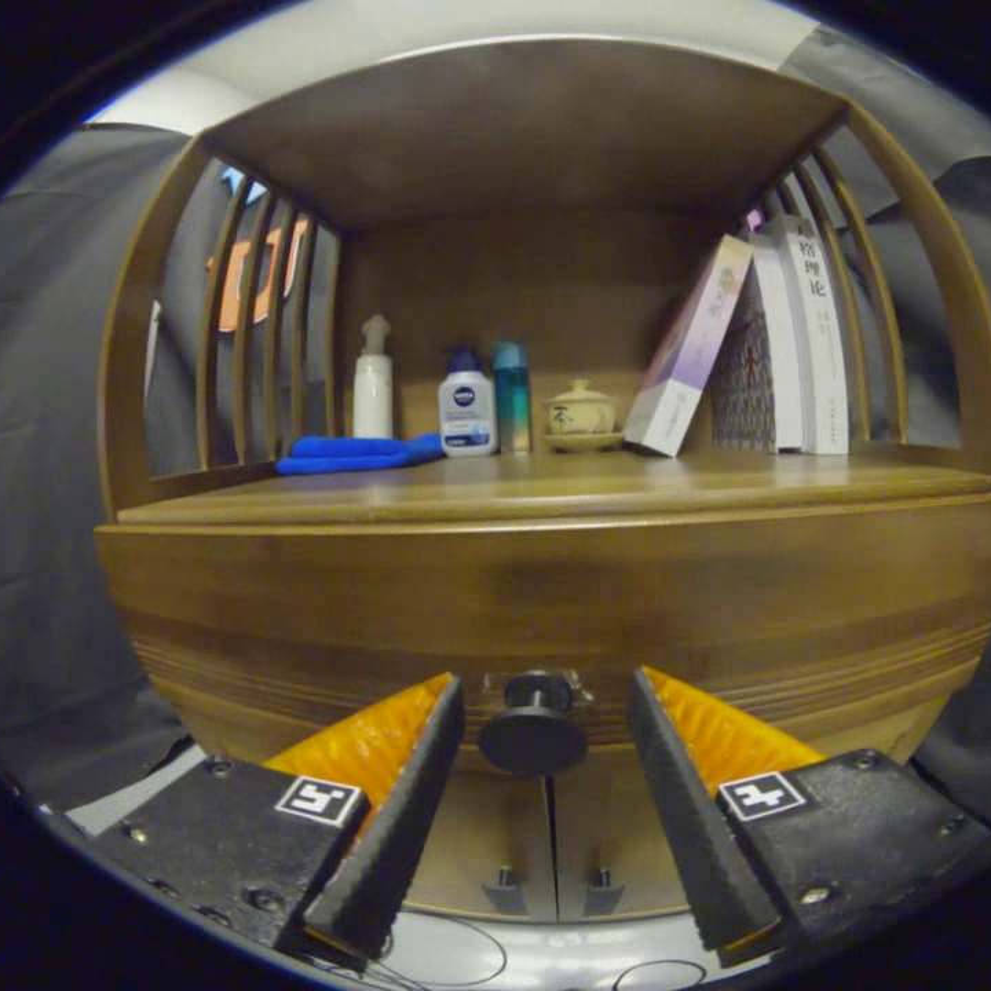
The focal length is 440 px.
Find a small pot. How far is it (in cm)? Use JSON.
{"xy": [580, 410], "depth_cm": 41.9}
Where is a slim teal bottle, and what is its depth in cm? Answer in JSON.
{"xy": [507, 359], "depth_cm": 45.6}
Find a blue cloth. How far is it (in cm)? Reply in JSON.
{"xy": [322, 456], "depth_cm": 37.1}
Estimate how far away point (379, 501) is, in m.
0.176
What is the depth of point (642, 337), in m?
0.478
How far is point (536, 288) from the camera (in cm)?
47.2
